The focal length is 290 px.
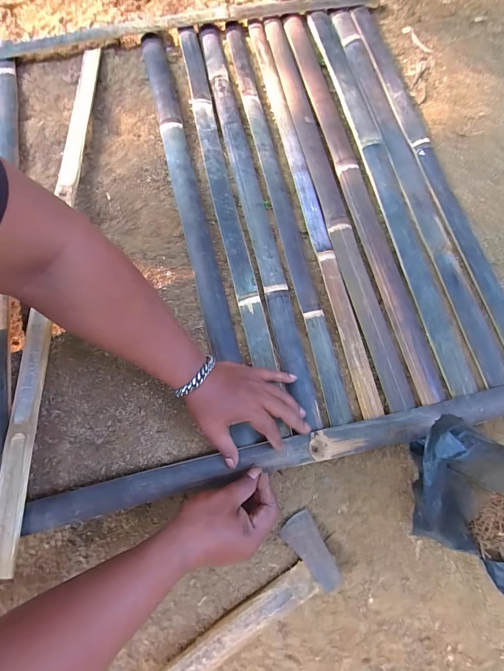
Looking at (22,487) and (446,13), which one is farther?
(446,13)

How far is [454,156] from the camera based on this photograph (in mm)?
562

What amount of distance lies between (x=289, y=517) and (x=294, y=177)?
54.7cm

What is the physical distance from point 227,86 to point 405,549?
83.0cm

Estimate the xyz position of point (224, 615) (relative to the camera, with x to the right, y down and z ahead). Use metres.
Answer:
(-0.034, 0.348, 0.359)

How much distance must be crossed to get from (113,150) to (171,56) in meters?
0.261

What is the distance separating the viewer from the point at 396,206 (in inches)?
19.96

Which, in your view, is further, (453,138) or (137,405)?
(453,138)

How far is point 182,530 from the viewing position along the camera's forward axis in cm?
29.3

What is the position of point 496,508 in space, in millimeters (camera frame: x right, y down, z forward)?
(341, 243, 404)

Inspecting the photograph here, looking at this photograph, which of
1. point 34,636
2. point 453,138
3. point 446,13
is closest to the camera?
point 34,636

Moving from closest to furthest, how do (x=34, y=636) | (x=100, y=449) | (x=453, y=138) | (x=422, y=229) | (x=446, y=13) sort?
(x=34, y=636)
(x=100, y=449)
(x=422, y=229)
(x=453, y=138)
(x=446, y=13)

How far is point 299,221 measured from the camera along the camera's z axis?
0.509 meters

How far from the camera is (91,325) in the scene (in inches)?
10.43

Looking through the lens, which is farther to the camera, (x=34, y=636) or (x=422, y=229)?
(x=422, y=229)

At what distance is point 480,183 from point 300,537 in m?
0.690

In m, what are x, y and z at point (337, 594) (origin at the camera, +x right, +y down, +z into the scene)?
(0.112, 0.339, 0.378)

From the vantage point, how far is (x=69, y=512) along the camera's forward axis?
35.7 cm

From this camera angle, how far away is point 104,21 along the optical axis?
615 mm

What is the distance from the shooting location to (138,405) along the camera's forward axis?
1.394 ft

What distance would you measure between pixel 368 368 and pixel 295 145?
0.428 metres

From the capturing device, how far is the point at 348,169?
1.717 ft

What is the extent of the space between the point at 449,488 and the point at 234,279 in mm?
416
